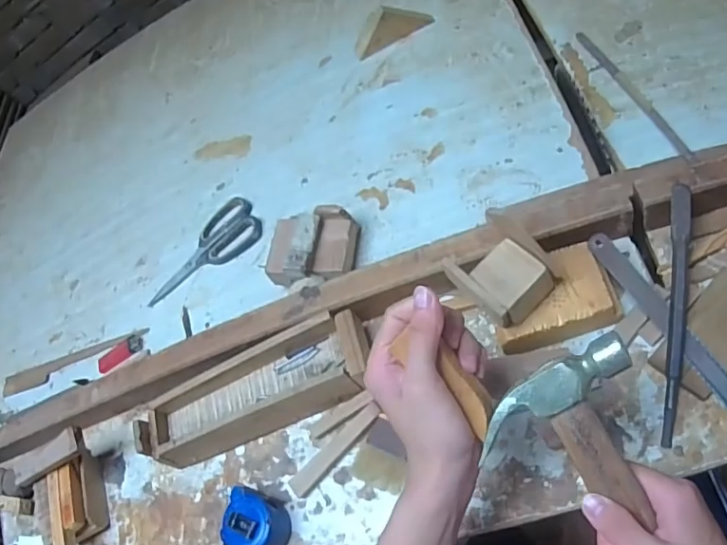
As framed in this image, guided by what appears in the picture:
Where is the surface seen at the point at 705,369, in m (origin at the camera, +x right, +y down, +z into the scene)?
(0.283, 0.073, 0.423)

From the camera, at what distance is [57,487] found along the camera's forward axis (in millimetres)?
604

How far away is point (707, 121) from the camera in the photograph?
54.8 centimetres

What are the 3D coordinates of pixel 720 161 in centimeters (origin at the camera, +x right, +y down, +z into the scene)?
(32.4, -11.8, 46.9)

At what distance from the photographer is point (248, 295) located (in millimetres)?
684

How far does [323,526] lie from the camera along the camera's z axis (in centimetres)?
50.8

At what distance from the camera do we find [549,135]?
2.033ft

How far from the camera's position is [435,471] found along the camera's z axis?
35.4cm

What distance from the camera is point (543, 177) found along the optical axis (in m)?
0.596

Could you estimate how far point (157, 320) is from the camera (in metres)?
0.731

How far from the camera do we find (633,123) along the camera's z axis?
1.911 ft

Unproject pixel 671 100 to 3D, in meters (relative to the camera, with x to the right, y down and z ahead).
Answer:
(0.337, -0.212, 0.585)
